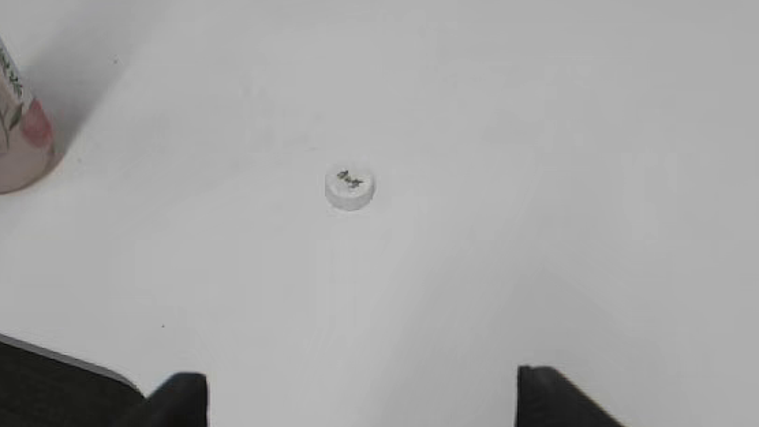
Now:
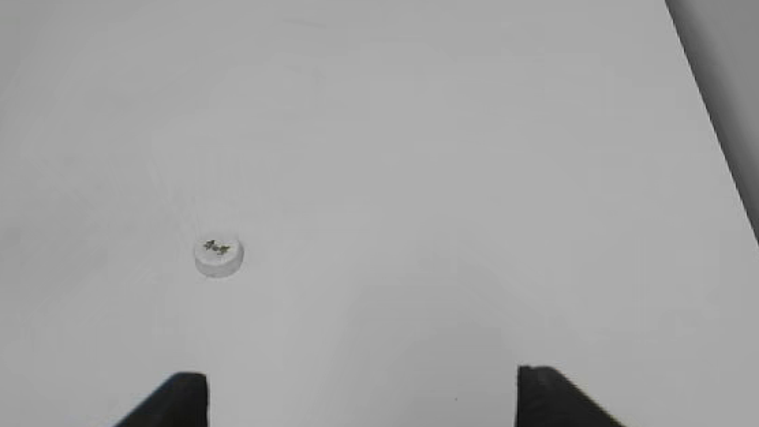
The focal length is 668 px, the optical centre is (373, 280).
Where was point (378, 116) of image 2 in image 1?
[545, 69]
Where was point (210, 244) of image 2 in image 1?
[344, 175]
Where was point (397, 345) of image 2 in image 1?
[513, 323]
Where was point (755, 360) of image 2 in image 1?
out of view
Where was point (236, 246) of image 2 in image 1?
[369, 181]
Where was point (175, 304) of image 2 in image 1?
[297, 229]
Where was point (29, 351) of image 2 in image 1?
[153, 244]
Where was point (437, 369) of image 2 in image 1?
[550, 358]
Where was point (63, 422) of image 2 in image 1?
[173, 321]
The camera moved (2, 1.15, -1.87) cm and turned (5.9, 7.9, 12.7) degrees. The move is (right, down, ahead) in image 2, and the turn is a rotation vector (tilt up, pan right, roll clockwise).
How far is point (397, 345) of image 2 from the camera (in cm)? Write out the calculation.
Same point in image 1: (513, 323)
Lens distortion: small
Corrected for the turn = (513, 323) rotated by (-5.9, -7.9, -12.7) degrees = (434, 369)
Parallax in x = 434 - 397 = 37 px
Pixels from centre = 434 - 373 = 61 px
Depth = (focal length * move right - pixels from centre * move ahead) / parallax = (668 * 2 - 61 * (-1.87)) / 37 = (1336 - (-114.07)) / 37 = 1450.07 / 37 = 39.2 cm
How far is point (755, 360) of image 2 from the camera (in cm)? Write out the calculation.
Same point in image 1: out of view, so can't triangulate
Depth by eye: about 40.0 cm
